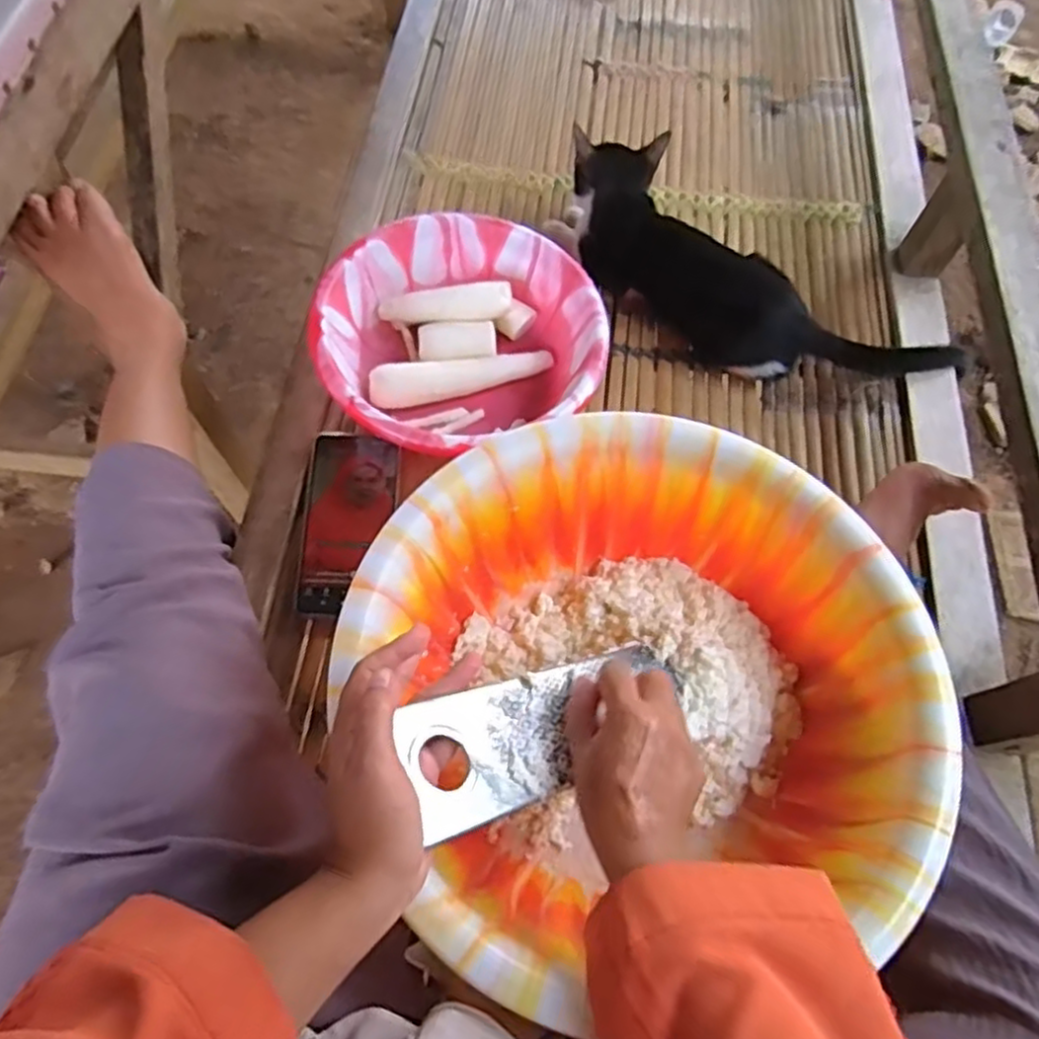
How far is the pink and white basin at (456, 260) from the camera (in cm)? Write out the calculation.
Endpoints: (307, 333), (608, 333)
Actual size: about 28.2 cm
Size in the image = 608 - 307 = 301 px
Focal length: about 720 px
Depth = focal length * actual size / size in the image = 720 * 28.2 / 301 = 67.5 cm
